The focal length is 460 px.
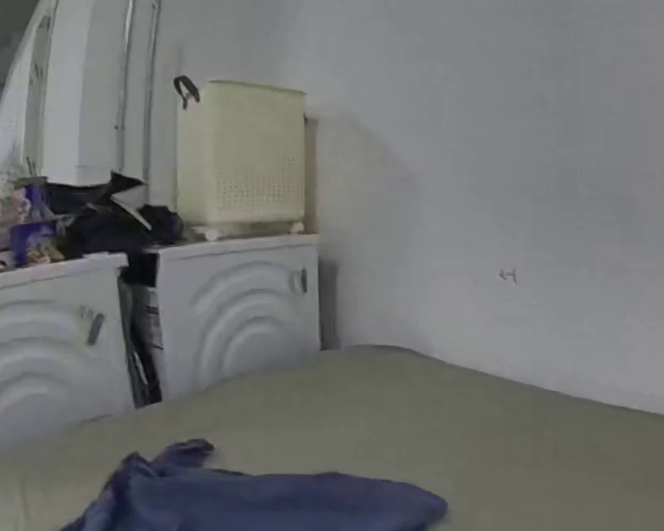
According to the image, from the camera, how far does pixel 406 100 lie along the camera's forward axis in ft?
4.495

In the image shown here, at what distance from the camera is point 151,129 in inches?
75.10

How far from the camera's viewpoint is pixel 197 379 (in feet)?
3.821

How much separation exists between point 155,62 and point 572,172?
1741 mm

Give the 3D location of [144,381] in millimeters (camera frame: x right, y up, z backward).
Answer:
(-485, -272, -1104)

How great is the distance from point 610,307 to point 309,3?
1515 millimetres

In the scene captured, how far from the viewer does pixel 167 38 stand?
191.2cm

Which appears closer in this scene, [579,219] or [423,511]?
[423,511]

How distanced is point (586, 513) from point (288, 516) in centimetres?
40.4

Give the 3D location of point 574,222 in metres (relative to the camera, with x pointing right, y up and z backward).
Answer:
(0.573, 0.126, -1.017)

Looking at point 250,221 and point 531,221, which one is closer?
point 531,221

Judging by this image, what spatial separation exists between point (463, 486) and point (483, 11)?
3.994 ft

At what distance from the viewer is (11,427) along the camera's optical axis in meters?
0.816

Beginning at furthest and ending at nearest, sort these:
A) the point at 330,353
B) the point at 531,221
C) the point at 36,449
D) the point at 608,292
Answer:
1. the point at 330,353
2. the point at 531,221
3. the point at 608,292
4. the point at 36,449

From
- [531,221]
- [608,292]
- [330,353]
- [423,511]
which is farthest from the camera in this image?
[330,353]

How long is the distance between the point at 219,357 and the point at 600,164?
107.7cm

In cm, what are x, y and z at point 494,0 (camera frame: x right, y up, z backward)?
(41.1, 77.0, -114.0)

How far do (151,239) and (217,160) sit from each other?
0.322 metres

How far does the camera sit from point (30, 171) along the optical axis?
241.2cm

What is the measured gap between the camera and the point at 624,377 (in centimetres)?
91.7

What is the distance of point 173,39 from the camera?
1929 millimetres

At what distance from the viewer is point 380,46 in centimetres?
143.4

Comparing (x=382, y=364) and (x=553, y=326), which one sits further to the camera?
(x=382, y=364)
